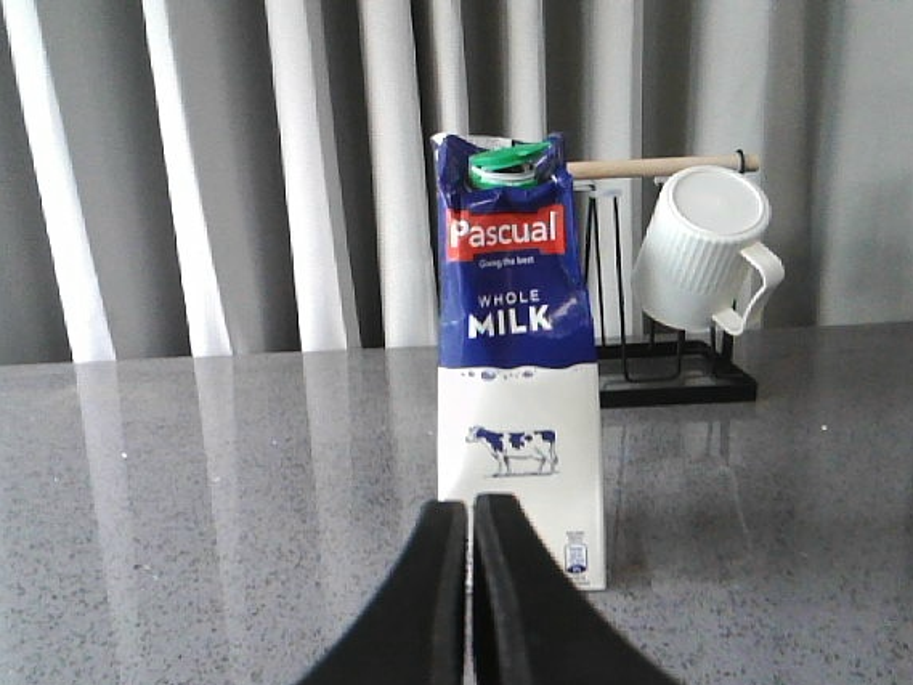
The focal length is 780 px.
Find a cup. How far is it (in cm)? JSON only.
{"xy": [708, 223], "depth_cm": 54.5}
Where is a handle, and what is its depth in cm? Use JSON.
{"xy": [759, 255], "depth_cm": 54.1}
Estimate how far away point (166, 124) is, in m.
0.718
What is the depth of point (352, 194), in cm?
77.3
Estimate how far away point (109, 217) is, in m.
0.746
